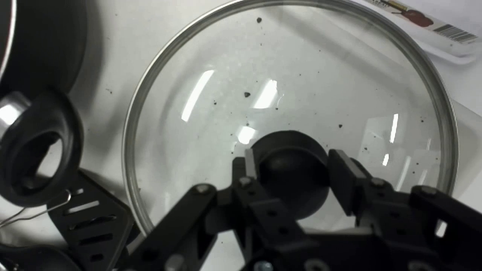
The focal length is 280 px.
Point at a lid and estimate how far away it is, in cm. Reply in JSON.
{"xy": [301, 113], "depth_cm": 27.5}
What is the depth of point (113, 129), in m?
0.286
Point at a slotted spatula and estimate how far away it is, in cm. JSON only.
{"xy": [90, 230], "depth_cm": 28.1}
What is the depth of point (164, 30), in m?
0.271
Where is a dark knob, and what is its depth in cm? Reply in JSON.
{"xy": [295, 198], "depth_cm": 16.8}
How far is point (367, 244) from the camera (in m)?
0.091
